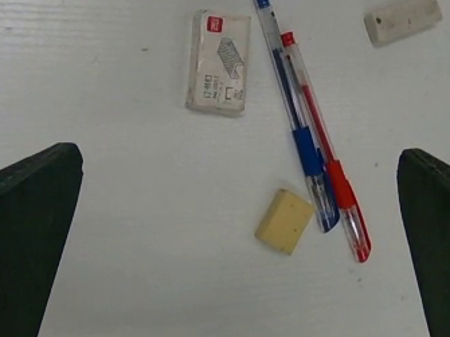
the red pen @ (348, 206) z distance from camera (millimeters): 323
end effector tip to the white eraser @ (220, 35) distance (millimeters): 152
the blue pen @ (309, 152) lateral offset (millimeters; count right as positive): 38
axial distance tip to the blue pen @ (309, 152) (millimeters): 93
tool tip to the little tan eraser @ (280, 230) (millimeters): 164
lateral move to align with the red pen @ (348, 206) (millimeters; count right as positive): 62
